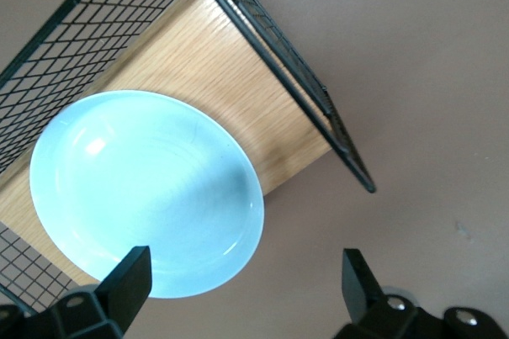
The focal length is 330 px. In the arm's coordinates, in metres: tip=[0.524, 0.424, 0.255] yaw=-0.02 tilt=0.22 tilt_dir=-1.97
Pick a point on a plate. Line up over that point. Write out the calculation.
Plate: pixel (133, 168)
Where the gripper would land: (266, 173)
Error right in the picture: about -0.109 m
Error up in the picture: about 0.002 m
Picture right, in the arm's axes = (cos(yaw), sin(yaw)) = (cos(-0.02), sin(-0.02)) = (1.000, -0.020)
Picture up, in the arm's axes = (-sin(yaw), cos(yaw)) = (0.020, 1.000)
Move = error right * picture right + error up * picture up = -0.109 * (1.000, -0.020) + 0.002 * (0.020, 1.000) = (-0.109, 0.004) m
Target = tip + move = (0.524, 0.424) + (-0.109, 0.004) = (0.415, 0.428) m
Length of the move = sqrt((-0.109)^2 + 0.004^2) = 0.109 m
Already lined up (within 0.02 m)? 0.109 >= 0.02, so no
